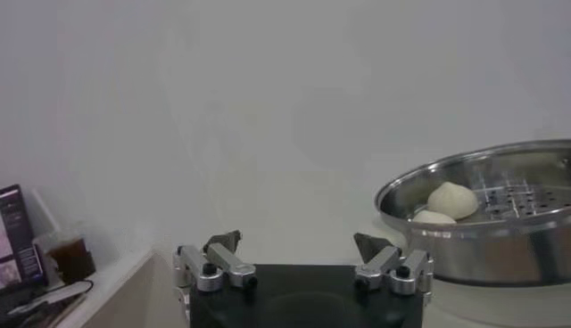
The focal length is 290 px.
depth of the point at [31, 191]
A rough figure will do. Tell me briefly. That's 27 inches.
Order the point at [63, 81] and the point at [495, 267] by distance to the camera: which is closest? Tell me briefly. The point at [495, 267] is closer to the camera.
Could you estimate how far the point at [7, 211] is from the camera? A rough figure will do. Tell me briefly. 27 inches or so.
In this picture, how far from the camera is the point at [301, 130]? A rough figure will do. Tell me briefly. Around 26 inches.
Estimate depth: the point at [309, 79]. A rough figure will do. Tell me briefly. About 26 inches from the camera.
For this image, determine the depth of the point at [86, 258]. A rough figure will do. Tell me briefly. The camera is 26 inches from the point at [86, 258].
